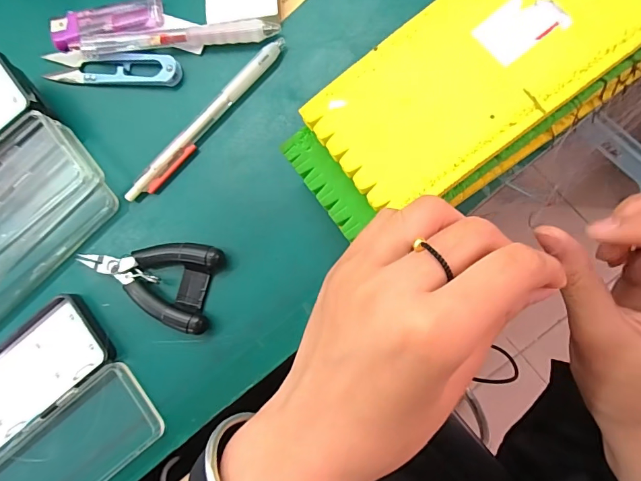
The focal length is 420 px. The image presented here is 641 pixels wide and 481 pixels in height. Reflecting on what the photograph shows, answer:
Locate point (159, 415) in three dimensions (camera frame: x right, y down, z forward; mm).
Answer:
(-100, 109, 261)

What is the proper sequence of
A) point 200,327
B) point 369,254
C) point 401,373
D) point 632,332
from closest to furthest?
1. point 401,373
2. point 369,254
3. point 632,332
4. point 200,327

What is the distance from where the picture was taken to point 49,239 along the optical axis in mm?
271

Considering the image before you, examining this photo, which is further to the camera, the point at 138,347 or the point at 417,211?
the point at 138,347

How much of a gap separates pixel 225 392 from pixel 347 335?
0.431 feet

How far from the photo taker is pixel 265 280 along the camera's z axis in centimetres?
26.4

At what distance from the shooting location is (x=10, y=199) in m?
0.28

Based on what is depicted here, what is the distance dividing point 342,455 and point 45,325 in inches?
8.57

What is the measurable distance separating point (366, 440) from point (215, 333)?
5.15 inches

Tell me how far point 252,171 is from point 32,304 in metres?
0.17

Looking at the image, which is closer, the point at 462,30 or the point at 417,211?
the point at 417,211

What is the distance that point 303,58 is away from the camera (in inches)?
10.76

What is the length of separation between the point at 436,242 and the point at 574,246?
0.293ft

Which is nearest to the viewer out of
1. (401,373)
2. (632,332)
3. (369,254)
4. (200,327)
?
(401,373)

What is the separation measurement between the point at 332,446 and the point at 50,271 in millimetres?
223

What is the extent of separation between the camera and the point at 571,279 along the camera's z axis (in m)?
0.21

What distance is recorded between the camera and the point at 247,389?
10.11 inches

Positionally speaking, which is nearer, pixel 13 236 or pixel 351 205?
pixel 351 205

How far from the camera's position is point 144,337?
27.6 cm

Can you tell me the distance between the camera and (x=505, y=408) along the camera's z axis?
2.978 ft

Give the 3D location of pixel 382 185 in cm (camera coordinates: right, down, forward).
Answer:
(3.1, -2.7, 20.8)

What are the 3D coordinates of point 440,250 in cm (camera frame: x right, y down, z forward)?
(4.6, 0.4, 16.2)

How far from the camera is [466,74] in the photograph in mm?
205
